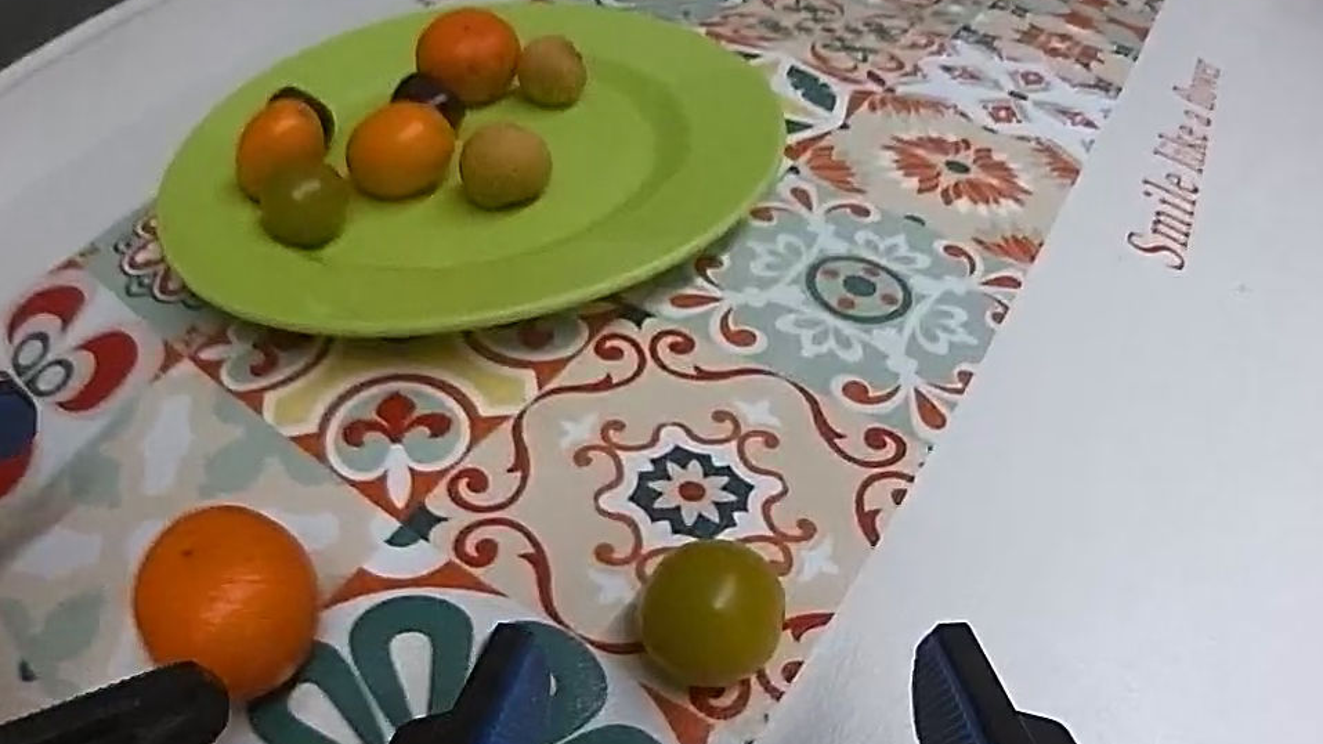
What should the robot do to move the green plate near (665, 125) to where the loose orange near (226, 595) is? Give the distances along the camera's left/right, up/down and forward/back. (in m) Count right and up and forward as positive.
-0.068, -0.136, -0.160
The loose green fruit near (709, 607) stays put; if you carried the loose orange near (226, 595) there, would you move it right or left across the image?
right
If the robot picked up the loose green fruit near (709, 607) and set it down at the green plate near (665, 125), would the object move farther from the camera or closer to the camera?
farther
Is the 0.021 metres finger gap wide enough to fit the loose green fruit near (709, 607)? Return a boolean.
False
